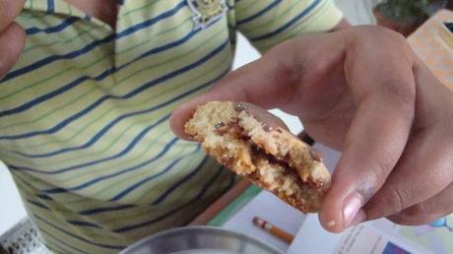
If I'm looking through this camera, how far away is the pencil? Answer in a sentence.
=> That's 0.634 m.
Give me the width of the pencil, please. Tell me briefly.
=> Looks like 0.007 m.
